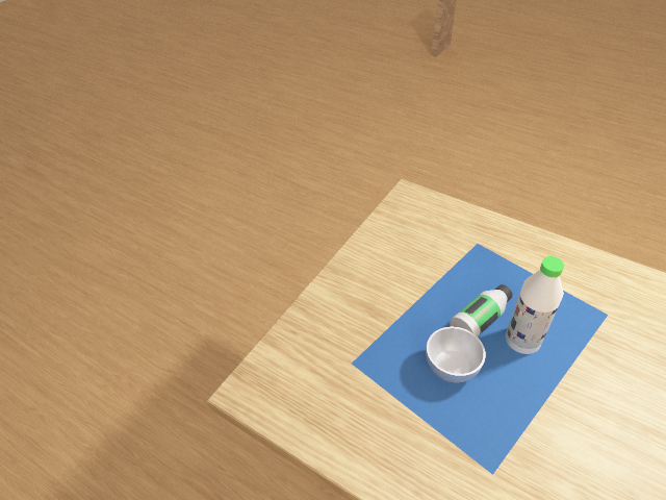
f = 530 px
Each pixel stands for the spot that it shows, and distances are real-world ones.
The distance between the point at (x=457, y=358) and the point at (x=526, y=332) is 11.4 centimeters.
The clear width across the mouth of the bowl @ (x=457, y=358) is 8.3 centimeters.
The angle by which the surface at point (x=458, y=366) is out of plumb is 90 deg.
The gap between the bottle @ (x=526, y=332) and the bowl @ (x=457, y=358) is 6.4 centimeters.
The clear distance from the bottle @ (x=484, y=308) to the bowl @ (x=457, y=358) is 0.9 centimeters.
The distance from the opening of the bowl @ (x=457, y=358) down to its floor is 4.1 centimeters.
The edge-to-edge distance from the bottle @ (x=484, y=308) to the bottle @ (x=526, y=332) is 1.9 centimeters.
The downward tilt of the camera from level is 45 deg.
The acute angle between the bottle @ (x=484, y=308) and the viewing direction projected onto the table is 50 deg.
